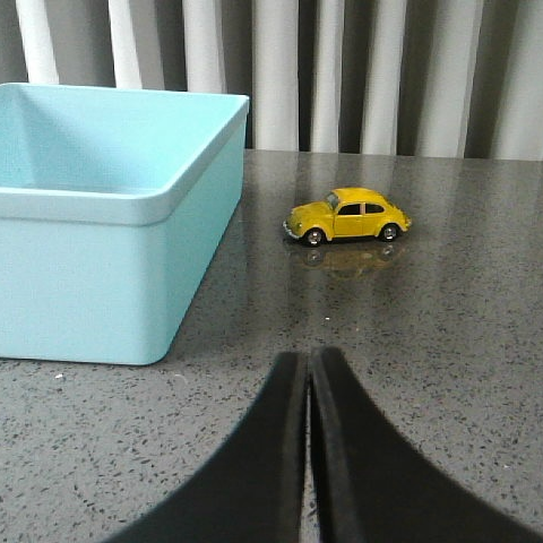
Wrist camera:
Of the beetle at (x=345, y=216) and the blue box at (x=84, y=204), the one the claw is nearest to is the blue box.
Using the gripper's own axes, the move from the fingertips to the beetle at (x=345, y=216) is 1.0 inches right, 2.6 inches down and 13.8 inches forward.
